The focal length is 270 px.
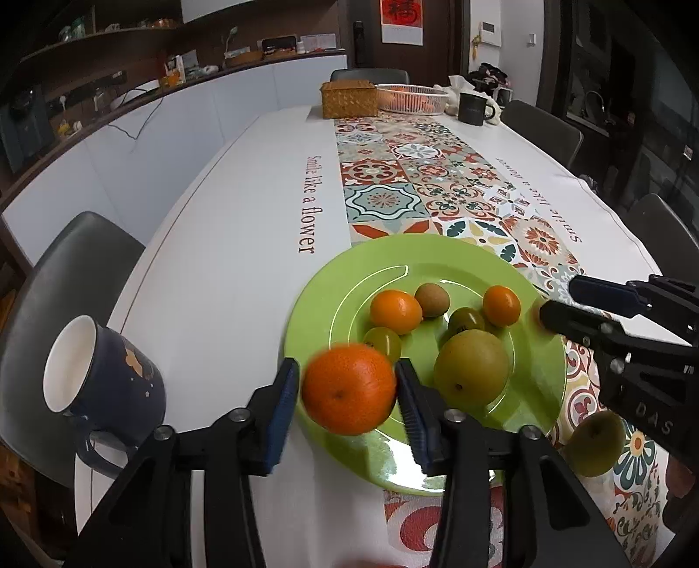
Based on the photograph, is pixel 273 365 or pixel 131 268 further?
pixel 131 268

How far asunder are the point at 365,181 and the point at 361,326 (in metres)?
0.25

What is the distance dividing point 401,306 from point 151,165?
1.20 metres

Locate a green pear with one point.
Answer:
[596,442]

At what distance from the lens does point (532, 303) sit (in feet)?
0.64

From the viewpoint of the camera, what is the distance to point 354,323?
208mm

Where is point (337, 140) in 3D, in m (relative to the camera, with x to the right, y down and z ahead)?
(-0.020, -0.332, 0.501)

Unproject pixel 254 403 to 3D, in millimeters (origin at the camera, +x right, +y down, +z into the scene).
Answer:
(-31, 36, 82)

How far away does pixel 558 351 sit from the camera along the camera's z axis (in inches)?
6.37

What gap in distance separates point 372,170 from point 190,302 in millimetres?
325

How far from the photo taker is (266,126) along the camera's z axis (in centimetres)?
65.2

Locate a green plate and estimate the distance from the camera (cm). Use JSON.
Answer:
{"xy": [441, 258], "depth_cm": 23.7}

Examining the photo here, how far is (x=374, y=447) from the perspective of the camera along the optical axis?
141 mm

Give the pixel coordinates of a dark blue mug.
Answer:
(103, 380)

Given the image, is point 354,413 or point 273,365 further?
point 273,365

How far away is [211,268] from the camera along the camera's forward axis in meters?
0.27

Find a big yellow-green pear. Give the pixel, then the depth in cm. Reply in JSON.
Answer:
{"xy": [472, 368], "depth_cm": 13.6}

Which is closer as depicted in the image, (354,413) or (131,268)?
(354,413)

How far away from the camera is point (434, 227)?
0.29 metres

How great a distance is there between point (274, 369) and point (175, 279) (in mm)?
177

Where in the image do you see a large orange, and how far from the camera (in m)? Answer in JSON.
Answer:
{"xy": [348, 388], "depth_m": 0.094}

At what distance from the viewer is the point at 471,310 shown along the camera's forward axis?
0.18m
